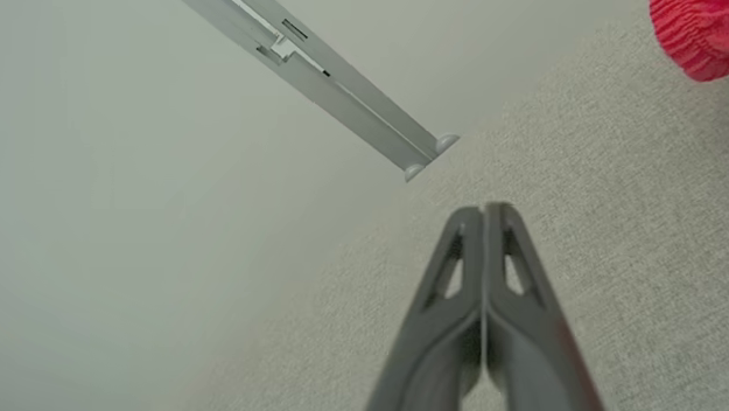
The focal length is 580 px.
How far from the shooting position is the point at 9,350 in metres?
1.154

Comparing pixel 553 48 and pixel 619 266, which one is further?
pixel 553 48

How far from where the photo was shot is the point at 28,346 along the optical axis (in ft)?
3.752

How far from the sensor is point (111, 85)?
0.824 metres

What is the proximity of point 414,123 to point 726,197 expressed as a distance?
624 mm

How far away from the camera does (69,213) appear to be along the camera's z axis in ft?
3.146

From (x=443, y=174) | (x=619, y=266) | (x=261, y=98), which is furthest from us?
(x=261, y=98)

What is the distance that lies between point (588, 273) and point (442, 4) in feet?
1.797

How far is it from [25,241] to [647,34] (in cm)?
98.7

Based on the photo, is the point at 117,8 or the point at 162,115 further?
the point at 162,115

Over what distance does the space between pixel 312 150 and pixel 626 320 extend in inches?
26.71

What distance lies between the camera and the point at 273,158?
870 mm

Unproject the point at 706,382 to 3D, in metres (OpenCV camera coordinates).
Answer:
(0.113, 0.060, 0.178)

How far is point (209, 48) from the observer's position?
781 millimetres

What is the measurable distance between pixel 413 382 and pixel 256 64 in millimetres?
762

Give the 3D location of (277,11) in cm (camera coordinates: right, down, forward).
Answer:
(-10.8, -24.5, 74.0)

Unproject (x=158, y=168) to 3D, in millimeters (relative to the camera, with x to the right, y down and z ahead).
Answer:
(-296, -55, 899)

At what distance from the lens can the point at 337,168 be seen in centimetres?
87.3

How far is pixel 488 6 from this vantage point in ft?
2.319

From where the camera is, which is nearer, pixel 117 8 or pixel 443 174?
pixel 443 174

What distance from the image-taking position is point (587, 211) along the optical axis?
0.268 metres

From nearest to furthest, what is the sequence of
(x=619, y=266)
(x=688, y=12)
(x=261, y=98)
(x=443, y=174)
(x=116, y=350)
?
(x=688, y=12)
(x=619, y=266)
(x=443, y=174)
(x=261, y=98)
(x=116, y=350)

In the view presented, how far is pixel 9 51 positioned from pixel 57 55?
62 mm
